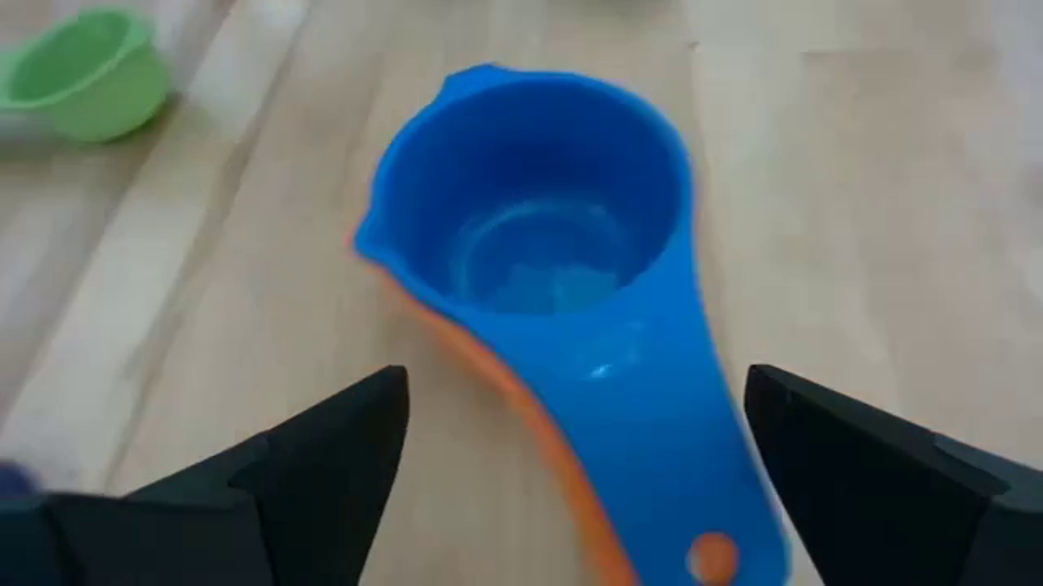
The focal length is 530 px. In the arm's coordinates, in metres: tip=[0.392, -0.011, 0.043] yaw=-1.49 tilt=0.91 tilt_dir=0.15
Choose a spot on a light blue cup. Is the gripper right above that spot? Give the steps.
Light blue cup: at (546, 293)
Spot straight below the gripper: (574, 384)
Error right in the picture: about -0.007 m
Error up in the picture: about 0.045 m
Picture right, in the arm's axes = (cos(yaw), sin(yaw)) = (cos(-1.49), sin(-1.49)) = (0.081, -0.997)
Picture up, in the arm's axes = (-sin(yaw), cos(yaw)) = (0.997, 0.081)
Move = error right * picture right + error up * picture up = -0.007 * (0.081, -0.997) + 0.045 * (0.997, 0.081) = (0.044, 0.011) m
Target = tip + move = (0.392, -0.011) + (0.044, 0.011) = (0.436, 0.000) m
Distance to move = sqrt(0.044^2 + 0.011^2) = 0.045 m
Lined up (within 0.02 m)? 0.045 >= 0.02, so no
